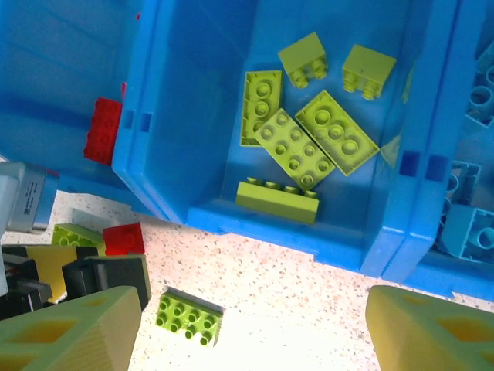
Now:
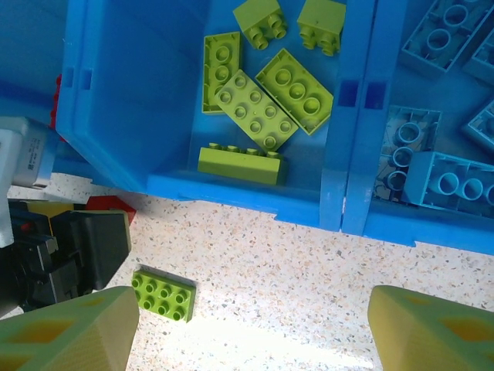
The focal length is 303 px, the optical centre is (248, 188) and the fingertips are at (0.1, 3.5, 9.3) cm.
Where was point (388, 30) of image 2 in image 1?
[452, 108]
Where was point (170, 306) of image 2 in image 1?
[197, 330]
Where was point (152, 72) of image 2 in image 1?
[199, 109]
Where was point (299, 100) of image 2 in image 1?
[338, 141]
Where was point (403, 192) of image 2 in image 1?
[440, 240]
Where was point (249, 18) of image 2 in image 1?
[294, 62]
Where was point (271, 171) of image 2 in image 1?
[309, 211]
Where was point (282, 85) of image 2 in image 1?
[322, 125]
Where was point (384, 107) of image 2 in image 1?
[444, 180]
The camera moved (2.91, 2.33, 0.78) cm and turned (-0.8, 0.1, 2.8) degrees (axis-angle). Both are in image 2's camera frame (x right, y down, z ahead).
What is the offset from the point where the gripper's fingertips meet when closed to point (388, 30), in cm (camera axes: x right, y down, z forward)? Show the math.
Same point in image 1: (452, 108)
Lens distortion: small
Without the rotation = (452, 108) rotated by (0.8, -0.1, -2.8) degrees = (448, 94)
Parallax in y = 94 − 30 = 64 px
Pixels from centre = 94 − 188 = -94 px
Depth = (focal length × move down − pixels from centre × move ahead) ÷ parallax = (303 × 2.33 − (-94) × 0.78) ÷ 64 = (705.99 − (-73.32)) ÷ 64 = 779.31 ÷ 64 = 12.2 cm
Right of the camera = (x − centre x) × depth ÷ focal length = (388 − 248) × 12.2 ÷ 303 = 5.6 cm
Down from the camera = (y − centre y) × depth ÷ focal length = (30 − 188) × 12.2 ÷ 303 = -6.4 cm
Offset = (right, down, depth) − fingertips = (5.6, -6.4, 12.2) − (0.1, 3.5, 9.3) = (5.5, -9.9, 2.9) cm
Would closing now pinch that exact spot? no
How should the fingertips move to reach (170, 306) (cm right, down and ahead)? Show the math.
Same point in image 1: (197, 330)
Lens distortion: small
Without the rotation = (197, 330) rotated by (0.8, -0.1, -2.8) degrees = (204, 327)
Parallax in x = 204 − 170 = 34 px
Pixels from centre = 204 − 248 = -44 px
Depth = (focal length × move right − pixels from centre × move ahead) ÷ parallax = (303 × 2.91 − (-44) × 0.78) ÷ 34 = (881.73 − (-34.32)) ÷ 34 = 916.05 ÷ 34 = 26.9 cm
Right of the camera = (x − centre x) × depth ÷ focal length = (170 − 248) × 26.9 ÷ 303 = -6.9 cm
Down from the camera = (y − centre y) × depth ÷ focal length = (306 − 188) × 26.9 ÷ 303 = 10.5 cm
Offset = (right, down, depth) − fingertips = (-6.9, 10.5, 26.9) − (0.1, 3.5, 9.3) = (-7.0, 7.0, 17.6) cm
Would closing now pinch that exact spot? no
